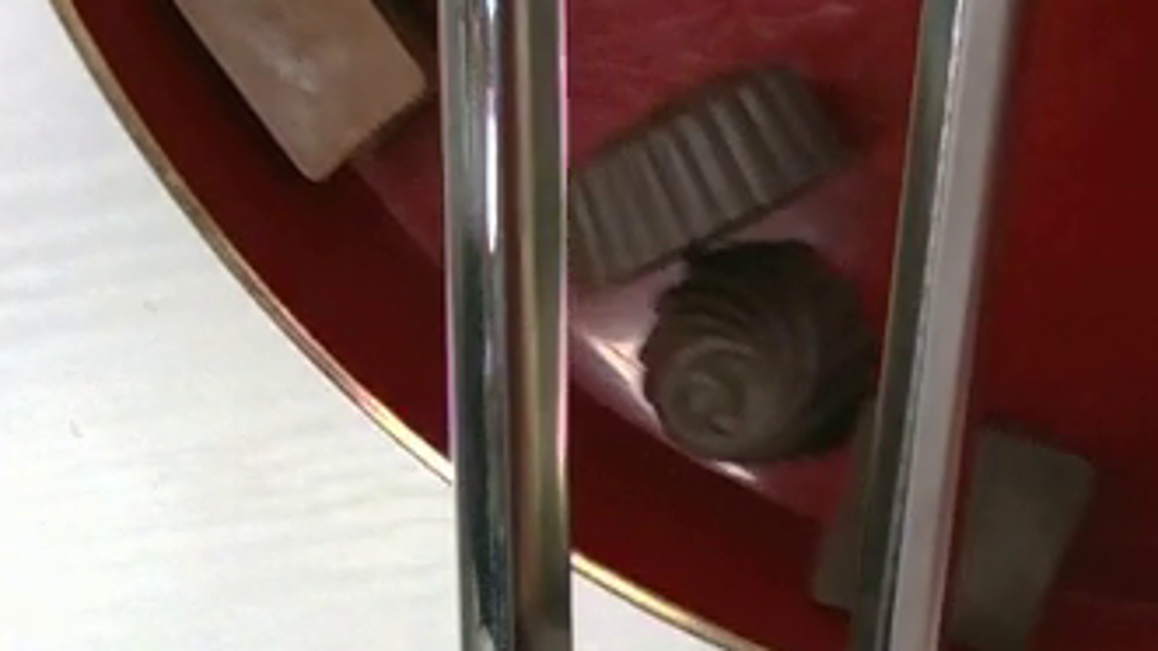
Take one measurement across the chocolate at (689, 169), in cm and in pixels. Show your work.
True span: about 1.6 cm
Endpoints: (661, 111), (723, 236)
Span in the image = sqrt((723 - 661)^2 + (236 - 111)^2) = 140 px
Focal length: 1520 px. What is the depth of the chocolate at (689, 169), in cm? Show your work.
Distance = focal length * true span / span in the image = 1520 * 1.6 / 140 = 17.4 cm
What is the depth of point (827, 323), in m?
0.183
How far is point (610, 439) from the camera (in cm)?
19.6
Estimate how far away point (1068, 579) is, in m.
0.194
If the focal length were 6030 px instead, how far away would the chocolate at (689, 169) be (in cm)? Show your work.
Distance = focal length * true span / span in the image = 6030 * 1.6 / 140 = 68.9 cm
